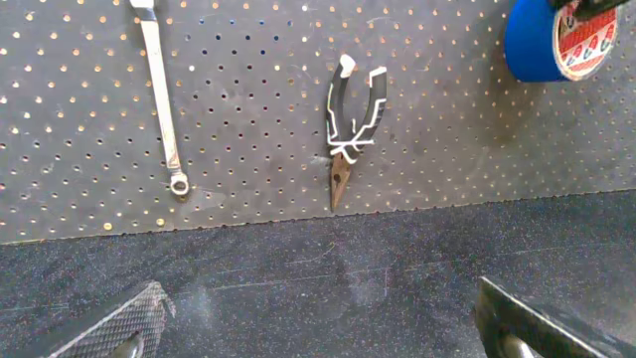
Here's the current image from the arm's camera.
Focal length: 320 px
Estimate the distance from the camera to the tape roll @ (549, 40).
It's about 28.5 cm away.
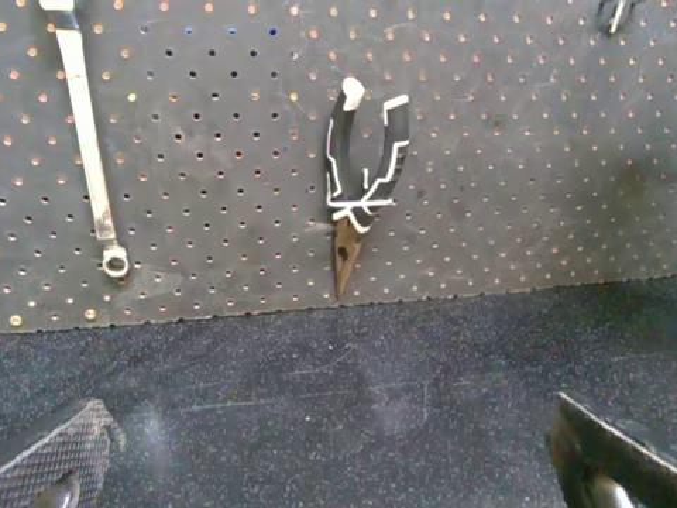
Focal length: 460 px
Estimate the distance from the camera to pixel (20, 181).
It's about 28.6 cm away.
